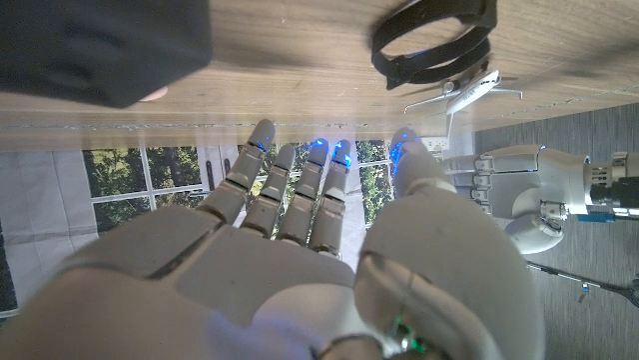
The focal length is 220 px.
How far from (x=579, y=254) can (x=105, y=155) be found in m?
2.330

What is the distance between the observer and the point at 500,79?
0.249 m

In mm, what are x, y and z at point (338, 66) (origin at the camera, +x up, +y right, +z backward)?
(94, 13, -187)

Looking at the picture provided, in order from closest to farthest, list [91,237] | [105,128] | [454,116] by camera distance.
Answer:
[105,128]
[454,116]
[91,237]

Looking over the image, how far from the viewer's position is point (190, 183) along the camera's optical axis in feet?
1.905

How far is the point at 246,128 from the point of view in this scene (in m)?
0.406

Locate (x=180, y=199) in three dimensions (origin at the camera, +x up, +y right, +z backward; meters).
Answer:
(-0.027, -0.368, -0.575)

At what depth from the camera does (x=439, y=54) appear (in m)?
0.166

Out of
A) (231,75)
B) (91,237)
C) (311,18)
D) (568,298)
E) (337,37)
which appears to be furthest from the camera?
(568,298)

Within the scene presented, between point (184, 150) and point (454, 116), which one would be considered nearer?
point (454, 116)

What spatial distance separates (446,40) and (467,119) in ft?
1.353

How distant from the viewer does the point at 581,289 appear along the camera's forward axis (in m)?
1.432

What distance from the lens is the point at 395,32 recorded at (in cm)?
12.6

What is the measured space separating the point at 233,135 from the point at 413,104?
351 mm

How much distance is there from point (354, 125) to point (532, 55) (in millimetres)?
284

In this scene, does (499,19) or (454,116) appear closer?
(499,19)

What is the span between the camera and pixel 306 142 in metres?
0.663

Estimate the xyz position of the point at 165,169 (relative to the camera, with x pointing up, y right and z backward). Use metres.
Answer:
(0.043, -0.397, -0.561)

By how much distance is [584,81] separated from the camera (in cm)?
28.9

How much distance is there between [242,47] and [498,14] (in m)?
0.159

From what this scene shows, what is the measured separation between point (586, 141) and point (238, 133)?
188.1 centimetres

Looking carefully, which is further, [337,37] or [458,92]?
[458,92]

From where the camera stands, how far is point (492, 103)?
0.372m
